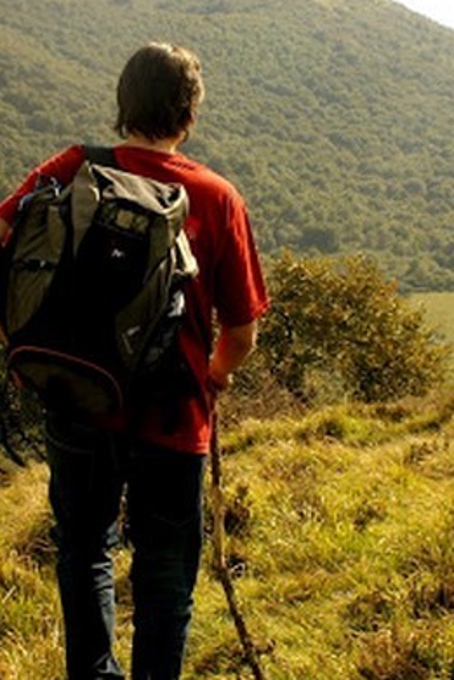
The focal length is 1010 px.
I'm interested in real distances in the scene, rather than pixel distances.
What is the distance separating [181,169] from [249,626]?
8.18 ft

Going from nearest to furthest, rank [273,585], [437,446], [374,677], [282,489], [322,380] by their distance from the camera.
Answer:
[374,677] < [273,585] < [282,489] < [437,446] < [322,380]

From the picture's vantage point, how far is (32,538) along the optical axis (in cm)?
623

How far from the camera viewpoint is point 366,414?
35.8ft

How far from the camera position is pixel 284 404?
1507cm

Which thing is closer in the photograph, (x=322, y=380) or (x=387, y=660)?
(x=387, y=660)

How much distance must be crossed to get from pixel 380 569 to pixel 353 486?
183 centimetres

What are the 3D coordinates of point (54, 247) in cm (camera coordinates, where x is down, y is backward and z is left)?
(-29, -314, 54)

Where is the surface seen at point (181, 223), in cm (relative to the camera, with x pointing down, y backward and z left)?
(-37, -321, 15)

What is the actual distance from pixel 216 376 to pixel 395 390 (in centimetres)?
2863

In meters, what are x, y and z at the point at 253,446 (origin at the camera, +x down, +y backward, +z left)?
(0.94, -9.49, -0.22)

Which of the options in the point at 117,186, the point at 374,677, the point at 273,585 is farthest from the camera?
the point at 273,585

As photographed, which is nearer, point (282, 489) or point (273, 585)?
point (273, 585)

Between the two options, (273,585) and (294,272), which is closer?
(273,585)

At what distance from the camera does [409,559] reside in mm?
5655

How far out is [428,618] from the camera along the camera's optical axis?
479cm

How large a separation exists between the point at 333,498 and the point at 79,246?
4321 mm

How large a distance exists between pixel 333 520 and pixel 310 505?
1.25 feet

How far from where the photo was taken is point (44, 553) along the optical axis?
234 inches

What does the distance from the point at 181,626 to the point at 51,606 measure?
1.27 m

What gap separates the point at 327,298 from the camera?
109ft

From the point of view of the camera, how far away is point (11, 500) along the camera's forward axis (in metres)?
8.06

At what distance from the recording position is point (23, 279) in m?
3.21
